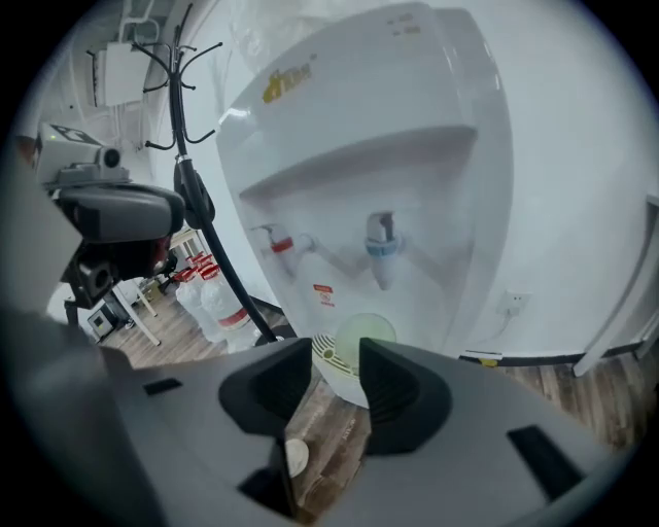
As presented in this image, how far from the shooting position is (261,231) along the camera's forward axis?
0.689 ft

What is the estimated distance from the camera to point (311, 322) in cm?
29.7

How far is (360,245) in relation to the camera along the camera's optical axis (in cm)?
17.7

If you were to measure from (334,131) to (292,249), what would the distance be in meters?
0.12

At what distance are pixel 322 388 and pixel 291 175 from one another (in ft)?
2.26

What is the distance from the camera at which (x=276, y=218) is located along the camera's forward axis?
0.692 feet

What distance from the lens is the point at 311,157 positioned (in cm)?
11.5

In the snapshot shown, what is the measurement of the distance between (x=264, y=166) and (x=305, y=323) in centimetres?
27.4

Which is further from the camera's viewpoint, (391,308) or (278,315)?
(278,315)

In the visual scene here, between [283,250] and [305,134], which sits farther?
[283,250]

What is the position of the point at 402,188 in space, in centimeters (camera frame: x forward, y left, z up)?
(12.4, -6.1, 6.4)

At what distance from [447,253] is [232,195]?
0.27 meters

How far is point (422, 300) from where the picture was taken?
6.62 inches

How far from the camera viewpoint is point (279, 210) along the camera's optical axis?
0.660 feet

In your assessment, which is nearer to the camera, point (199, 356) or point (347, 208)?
point (347, 208)

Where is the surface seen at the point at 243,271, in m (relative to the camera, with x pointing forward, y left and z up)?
(1.010, 0.627, -0.070)

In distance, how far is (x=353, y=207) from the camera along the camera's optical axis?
156 millimetres

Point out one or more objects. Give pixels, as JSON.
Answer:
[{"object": "pale green cup", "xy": [366, 335]}, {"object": "white water dispenser", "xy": [391, 155]}, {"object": "black coat stand", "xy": [191, 186]}]
